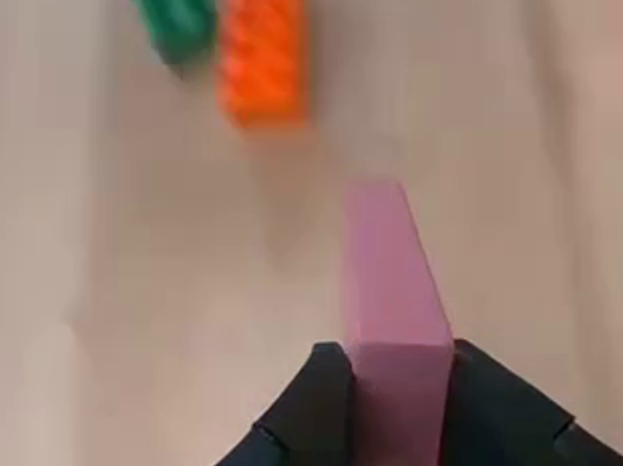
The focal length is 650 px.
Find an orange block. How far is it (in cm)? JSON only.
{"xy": [264, 1], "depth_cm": 26.6}
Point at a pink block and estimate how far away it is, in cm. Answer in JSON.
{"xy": [394, 314], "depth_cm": 10.3}
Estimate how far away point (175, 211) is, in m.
0.265
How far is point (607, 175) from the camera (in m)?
0.236
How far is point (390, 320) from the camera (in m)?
0.102
